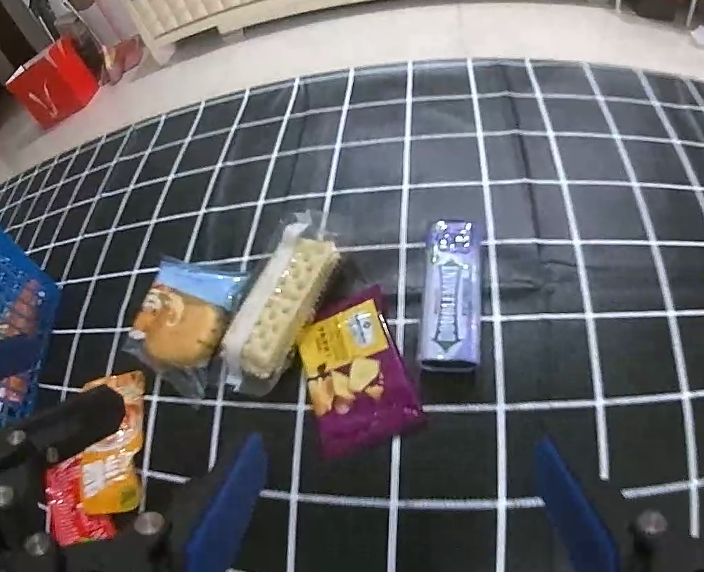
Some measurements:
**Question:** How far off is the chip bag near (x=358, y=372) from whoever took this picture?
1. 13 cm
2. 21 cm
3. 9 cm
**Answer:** 2. 21 cm

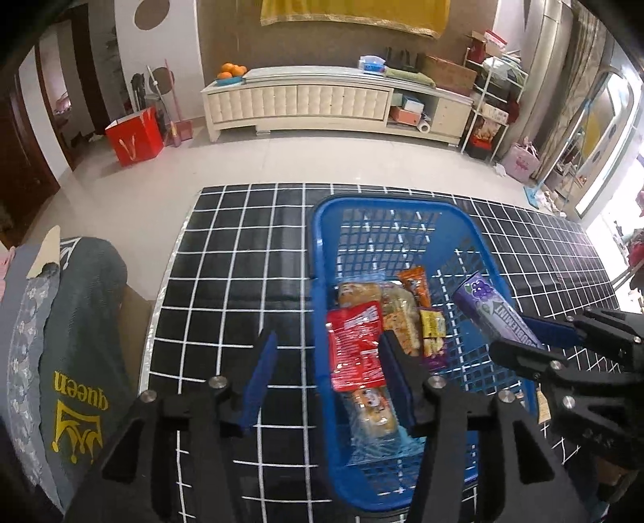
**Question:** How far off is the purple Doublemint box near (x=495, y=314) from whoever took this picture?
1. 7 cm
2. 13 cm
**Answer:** 2. 13 cm

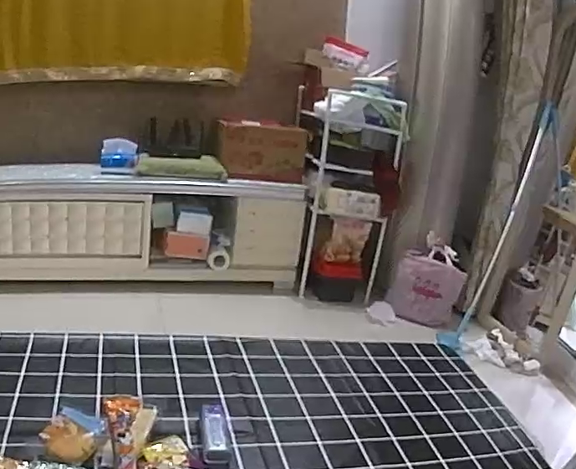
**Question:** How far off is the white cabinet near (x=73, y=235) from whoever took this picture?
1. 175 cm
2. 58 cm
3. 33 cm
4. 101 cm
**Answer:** 1. 175 cm

